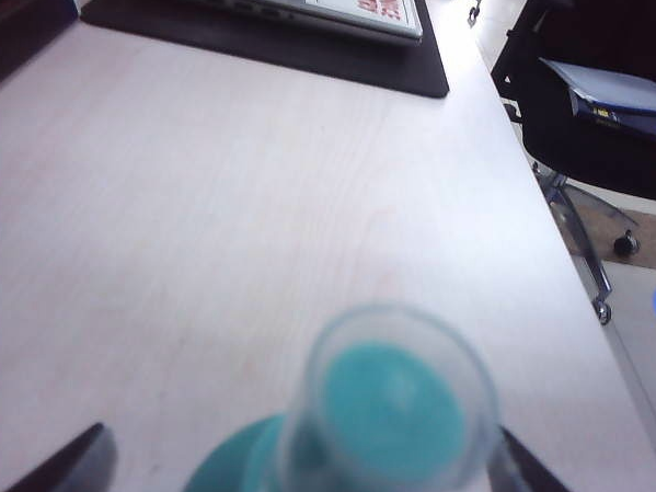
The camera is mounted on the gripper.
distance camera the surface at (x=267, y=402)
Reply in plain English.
Close to 6.6in.
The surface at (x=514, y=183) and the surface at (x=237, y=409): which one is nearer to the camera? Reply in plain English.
It looks like the surface at (x=237, y=409) is nearer.
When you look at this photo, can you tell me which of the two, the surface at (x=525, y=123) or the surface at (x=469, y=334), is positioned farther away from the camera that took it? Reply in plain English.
It's the surface at (x=525, y=123).
